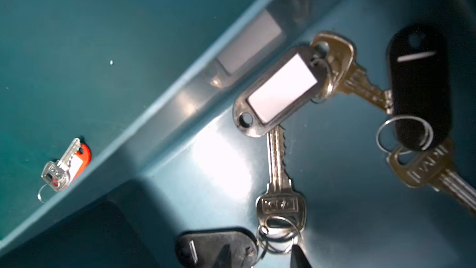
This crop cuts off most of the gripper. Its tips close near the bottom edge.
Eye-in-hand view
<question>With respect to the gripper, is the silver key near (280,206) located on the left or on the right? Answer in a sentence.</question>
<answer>To line up with the silver key near (280,206), the gripper must shift right.</answer>
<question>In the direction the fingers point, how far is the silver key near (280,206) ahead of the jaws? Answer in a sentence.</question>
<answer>In the pointing direction, the distance still to close between the jaws and the silver key near (280,206) is 2.1 cm.</answer>
